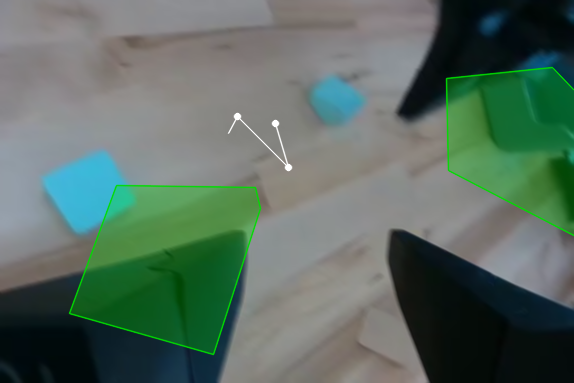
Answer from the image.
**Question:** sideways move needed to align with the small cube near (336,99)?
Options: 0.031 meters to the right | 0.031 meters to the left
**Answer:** 0.031 meters to the right

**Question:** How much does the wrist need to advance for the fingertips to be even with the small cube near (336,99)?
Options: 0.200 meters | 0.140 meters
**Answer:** 0.200 meters

